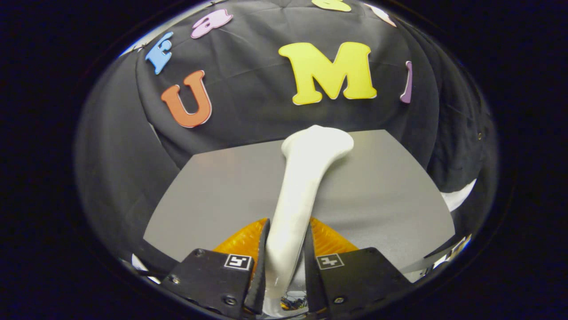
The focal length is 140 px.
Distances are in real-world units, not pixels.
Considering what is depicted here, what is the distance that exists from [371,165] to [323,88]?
443 mm

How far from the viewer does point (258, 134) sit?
0.696 meters

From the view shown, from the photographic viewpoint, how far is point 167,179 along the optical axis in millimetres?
633

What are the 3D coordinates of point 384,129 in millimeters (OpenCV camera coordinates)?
(487, -192, 582)

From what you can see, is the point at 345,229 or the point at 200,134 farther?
the point at 200,134

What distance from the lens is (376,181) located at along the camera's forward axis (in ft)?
0.570

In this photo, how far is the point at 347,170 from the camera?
0.204 metres

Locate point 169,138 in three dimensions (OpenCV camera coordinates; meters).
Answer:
(-0.724, -0.167, 0.636)

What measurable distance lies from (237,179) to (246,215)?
0.280 ft

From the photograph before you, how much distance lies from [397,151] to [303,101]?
44.4 cm

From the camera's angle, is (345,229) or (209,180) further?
(209,180)

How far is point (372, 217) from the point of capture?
0.434 feet

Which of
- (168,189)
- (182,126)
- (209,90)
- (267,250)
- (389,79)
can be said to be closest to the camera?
(267,250)

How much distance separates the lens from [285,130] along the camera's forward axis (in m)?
0.665

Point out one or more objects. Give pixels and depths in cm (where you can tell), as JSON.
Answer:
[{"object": "white garment steamer", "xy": [301, 186]}, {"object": "black cloth wall", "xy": [248, 89], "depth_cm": 51.9}, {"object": "grey bench", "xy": [213, 191], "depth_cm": 21.6}]

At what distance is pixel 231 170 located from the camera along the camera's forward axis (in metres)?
0.255

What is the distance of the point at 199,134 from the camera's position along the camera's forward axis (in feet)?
2.259

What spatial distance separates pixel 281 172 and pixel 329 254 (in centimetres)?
16.9
